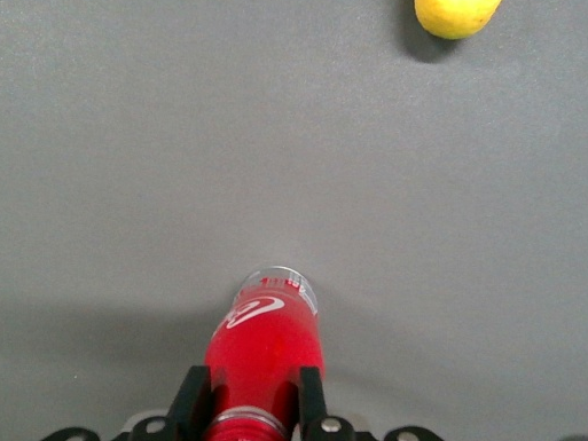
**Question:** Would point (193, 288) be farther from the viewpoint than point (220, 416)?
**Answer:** yes

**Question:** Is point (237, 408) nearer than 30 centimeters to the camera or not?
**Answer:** yes

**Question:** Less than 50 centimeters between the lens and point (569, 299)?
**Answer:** yes

